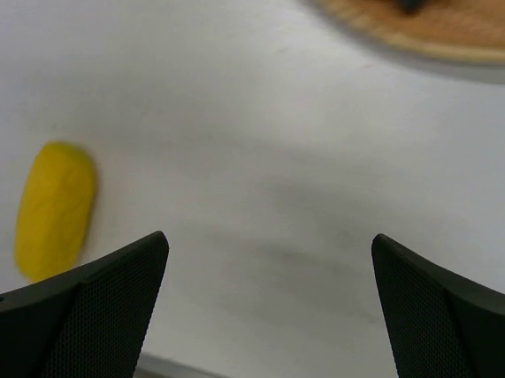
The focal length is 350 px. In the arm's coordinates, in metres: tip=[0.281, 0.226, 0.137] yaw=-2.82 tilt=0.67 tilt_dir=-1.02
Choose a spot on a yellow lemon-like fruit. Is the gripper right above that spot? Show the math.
Yellow lemon-like fruit: pixel (57, 198)
Where the gripper would land: (302, 187)
Gap right in the picture ≈ -0.172 m
Gap up in the picture ≈ -0.006 m
Picture right, in the arm's axes = (cos(yaw), sin(yaw)) = (cos(-2.82), sin(-2.82)) = (-0.949, -0.316)
Picture up, in the arm's axes = (-sin(yaw), cos(yaw)) = (0.316, -0.949)
Move = gap right × picture right + gap up × picture up = -0.172 × (-0.949, -0.316) + (-0.006) × (0.316, -0.949) = (0.161, 0.060) m
Target = tip + move = (0.281, 0.226) + (0.161, 0.060) = (0.442, 0.286) m
Length of the move = √(0.161² + 0.060²) = 0.172 m
Lined up (within 0.02 m)? 0.172 ≥ 0.02, so no
